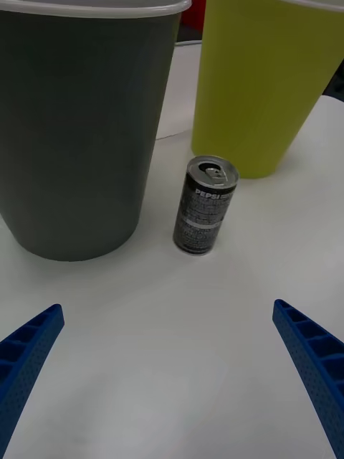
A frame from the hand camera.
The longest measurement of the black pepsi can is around 112 millimeters.
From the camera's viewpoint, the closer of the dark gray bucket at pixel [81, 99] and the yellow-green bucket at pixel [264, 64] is the dark gray bucket.
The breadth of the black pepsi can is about 49 millimeters.
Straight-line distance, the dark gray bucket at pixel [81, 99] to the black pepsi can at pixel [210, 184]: 133 millimeters.
